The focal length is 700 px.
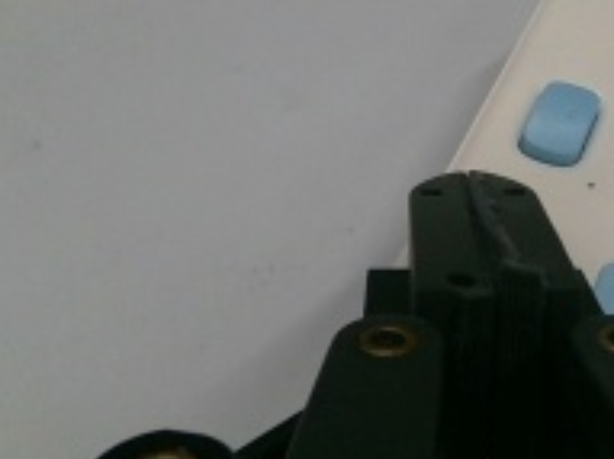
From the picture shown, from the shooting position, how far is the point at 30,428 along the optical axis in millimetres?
142

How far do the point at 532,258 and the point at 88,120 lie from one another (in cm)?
13.8

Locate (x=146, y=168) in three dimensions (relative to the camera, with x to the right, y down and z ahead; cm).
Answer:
(-3.8, -1.5, 17.6)

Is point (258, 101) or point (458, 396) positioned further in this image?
point (258, 101)

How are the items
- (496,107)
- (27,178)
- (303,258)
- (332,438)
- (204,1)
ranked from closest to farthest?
(332,438)
(496,107)
(303,258)
(27,178)
(204,1)

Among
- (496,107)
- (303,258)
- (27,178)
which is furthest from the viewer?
(27,178)

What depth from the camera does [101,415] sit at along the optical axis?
14.1 cm

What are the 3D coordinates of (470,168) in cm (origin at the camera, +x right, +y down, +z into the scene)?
(3.0, -1.1, 12.5)

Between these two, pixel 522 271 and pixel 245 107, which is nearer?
pixel 522 271

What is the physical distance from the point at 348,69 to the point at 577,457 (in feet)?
0.437

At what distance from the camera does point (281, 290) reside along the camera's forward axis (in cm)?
15.1

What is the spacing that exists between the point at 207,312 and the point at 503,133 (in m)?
0.071

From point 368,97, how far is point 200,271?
0.200ft

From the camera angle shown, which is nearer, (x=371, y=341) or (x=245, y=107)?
(x=371, y=341)

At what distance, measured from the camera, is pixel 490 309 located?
7.7 cm

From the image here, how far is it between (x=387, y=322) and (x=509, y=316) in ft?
0.047

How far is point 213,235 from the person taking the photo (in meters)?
0.161

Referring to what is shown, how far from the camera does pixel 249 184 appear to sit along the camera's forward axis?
16.8 cm

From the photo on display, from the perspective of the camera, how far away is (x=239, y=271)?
15.5 cm

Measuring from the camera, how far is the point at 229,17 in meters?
0.203

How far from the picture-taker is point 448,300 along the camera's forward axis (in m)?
0.078

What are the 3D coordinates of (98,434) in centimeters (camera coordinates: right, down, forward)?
(-3.9, 3.9, 13.9)
